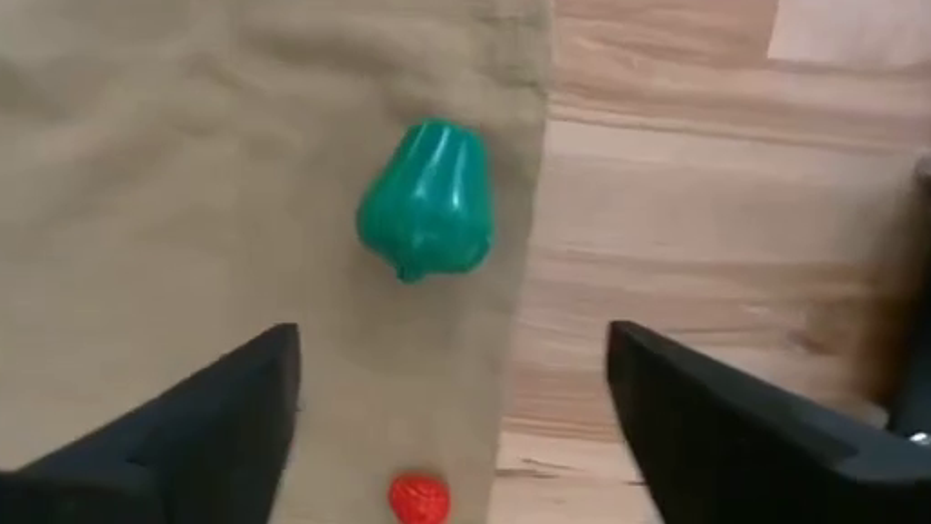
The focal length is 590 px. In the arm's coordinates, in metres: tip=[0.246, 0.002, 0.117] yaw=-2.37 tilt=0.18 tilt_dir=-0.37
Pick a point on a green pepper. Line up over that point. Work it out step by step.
Green pepper: at (428, 198)
Where the gripper would land: (456, 243)
Offset right in the picture ≈ -0.010 m
Offset up in the picture ≈ 0.015 m
Picture right, in the arm's axes = (cos(yaw), sin(yaw)) = (cos(-2.37), sin(-2.37)) = (-0.717, -0.697)
Picture up, in the arm's axes = (-sin(yaw), cos(yaw)) = (0.697, -0.717)
Move = offset right * picture right + offset up * picture up = -0.010 * (-0.717, -0.697) + 0.015 * (0.697, -0.717) = (0.018, -0.004) m
Target = tip + move = (0.246, 0.002) + (0.018, -0.004) = (0.264, -0.002) m
Distance to move = sqrt(0.018^2 + (-0.004)^2) = 0.018 m
Lined up already (within 0.02 m)? 0.018 < 0.02, so yes
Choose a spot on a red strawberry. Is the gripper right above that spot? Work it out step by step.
Red strawberry: at (421, 503)
Where the gripper would land: (456, 243)
Offset right in the picture ≈ -0.012 m
Offset up in the picture ≈ -0.122 m
Picture right, in the arm's axes = (cos(yaw), sin(yaw)) = (cos(-2.37), sin(-2.37)) = (-0.717, -0.697)
Picture up, in the arm's axes = (-sin(yaw), cos(yaw)) = (0.697, -0.717)
Move = offset right * picture right + offset up * picture up = -0.012 * (-0.717, -0.697) + (-0.122) * (0.697, -0.717) = (-0.076, 0.096) m
Target = tip + move = (0.246, 0.002) + (-0.076, 0.096) = (0.170, 0.098) m
Distance to move = sqrt((-0.076)^2 + 0.096^2) = 0.122 m
Lined up (within 0.02 m)? 0.122 >= 0.02, so no
